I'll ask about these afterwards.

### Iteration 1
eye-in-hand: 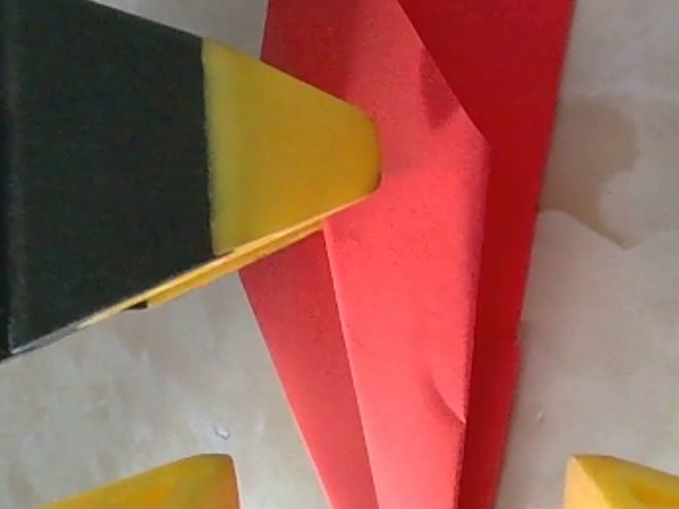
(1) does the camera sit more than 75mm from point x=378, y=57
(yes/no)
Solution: yes

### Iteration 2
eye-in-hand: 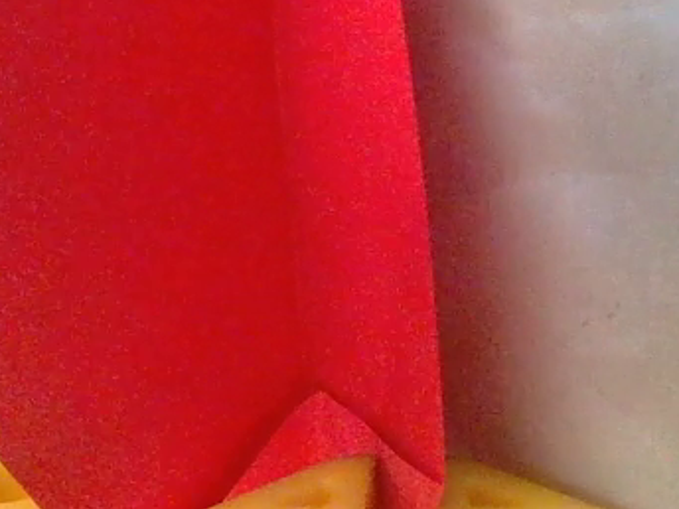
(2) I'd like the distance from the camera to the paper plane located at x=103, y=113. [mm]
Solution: around 90mm
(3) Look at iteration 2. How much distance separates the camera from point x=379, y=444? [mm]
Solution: around 91mm
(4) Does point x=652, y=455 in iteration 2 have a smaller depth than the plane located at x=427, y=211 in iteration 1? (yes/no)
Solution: yes
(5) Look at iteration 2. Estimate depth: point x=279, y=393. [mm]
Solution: around 111mm
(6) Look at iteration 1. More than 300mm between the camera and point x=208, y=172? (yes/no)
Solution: no
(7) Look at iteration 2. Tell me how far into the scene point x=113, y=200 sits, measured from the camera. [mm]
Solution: around 94mm
